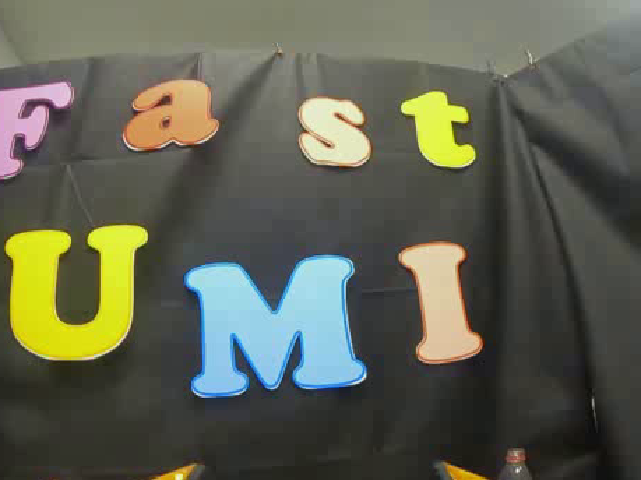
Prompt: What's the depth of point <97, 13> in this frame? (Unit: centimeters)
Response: 247.3 cm from the camera.

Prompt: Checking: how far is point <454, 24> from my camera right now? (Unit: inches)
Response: Approximately 94.3 in.

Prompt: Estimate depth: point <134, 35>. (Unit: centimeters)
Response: The camera is 264.5 cm from point <134, 35>.

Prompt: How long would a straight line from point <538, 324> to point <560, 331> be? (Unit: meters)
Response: Best guess: 0.057 m.

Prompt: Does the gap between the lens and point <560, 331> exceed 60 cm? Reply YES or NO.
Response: YES

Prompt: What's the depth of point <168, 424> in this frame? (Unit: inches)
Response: The depth is 29.9 in.

